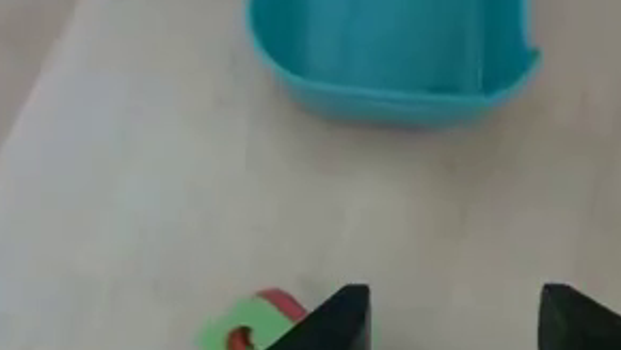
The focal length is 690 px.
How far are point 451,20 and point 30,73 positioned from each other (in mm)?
181

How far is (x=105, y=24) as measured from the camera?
0.309 metres

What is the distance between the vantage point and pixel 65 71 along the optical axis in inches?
11.98

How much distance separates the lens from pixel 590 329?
0.084 metres

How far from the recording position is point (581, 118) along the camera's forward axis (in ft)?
0.953

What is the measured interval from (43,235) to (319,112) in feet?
0.396

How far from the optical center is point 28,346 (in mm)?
276

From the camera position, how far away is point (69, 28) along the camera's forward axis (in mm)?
309

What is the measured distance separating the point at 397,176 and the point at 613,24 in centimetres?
12.2

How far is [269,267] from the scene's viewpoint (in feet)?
0.919

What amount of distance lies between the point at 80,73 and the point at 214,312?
0.116m

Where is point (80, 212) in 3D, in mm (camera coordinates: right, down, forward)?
(-91, 15, 289)

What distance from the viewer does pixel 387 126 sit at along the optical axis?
0.293 m

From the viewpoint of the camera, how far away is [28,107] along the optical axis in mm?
301

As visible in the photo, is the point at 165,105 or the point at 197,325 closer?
the point at 197,325

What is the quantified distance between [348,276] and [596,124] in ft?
0.413

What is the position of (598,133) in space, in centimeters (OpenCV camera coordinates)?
(12.5, -1.8, 28.8)

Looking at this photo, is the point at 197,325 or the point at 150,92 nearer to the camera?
the point at 197,325

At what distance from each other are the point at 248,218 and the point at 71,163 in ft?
0.249

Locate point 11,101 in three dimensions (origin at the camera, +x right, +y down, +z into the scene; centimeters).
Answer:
(-12.2, -3.0, 30.2)
